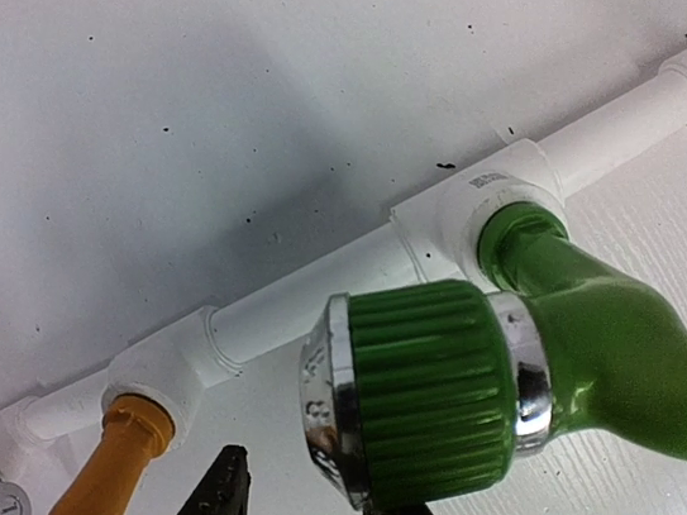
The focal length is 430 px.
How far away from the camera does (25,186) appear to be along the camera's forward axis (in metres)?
0.225

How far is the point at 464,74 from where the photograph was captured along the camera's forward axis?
0.181 m

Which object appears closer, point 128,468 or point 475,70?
point 128,468

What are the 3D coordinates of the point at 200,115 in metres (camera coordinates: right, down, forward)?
(-0.072, -0.072, 0.202)

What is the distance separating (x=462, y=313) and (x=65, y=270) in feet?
0.783

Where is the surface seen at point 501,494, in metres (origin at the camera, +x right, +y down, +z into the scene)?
(0.079, 0.115, 0.181)

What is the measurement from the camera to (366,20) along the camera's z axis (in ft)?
0.615

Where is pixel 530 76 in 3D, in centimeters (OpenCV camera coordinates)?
(8.8, -8.2, 17.6)

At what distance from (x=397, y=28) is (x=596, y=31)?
10.2 centimetres

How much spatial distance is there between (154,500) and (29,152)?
23.5cm

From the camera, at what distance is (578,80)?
172 mm

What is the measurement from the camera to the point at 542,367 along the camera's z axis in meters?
0.063

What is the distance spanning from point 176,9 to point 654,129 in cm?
25.4

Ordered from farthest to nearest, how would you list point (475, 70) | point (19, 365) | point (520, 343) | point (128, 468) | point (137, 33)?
point (19, 365)
point (137, 33)
point (475, 70)
point (128, 468)
point (520, 343)

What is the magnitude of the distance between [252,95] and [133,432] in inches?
6.28

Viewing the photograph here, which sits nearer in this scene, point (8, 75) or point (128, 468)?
point (128, 468)

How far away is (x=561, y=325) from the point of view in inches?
2.62

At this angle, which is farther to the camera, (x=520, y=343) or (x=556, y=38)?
(x=556, y=38)

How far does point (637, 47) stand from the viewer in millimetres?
165

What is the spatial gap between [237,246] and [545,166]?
0.461 ft

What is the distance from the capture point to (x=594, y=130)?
15.6 cm

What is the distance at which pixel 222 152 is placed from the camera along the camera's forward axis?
200 millimetres

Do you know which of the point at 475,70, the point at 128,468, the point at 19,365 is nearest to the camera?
the point at 128,468
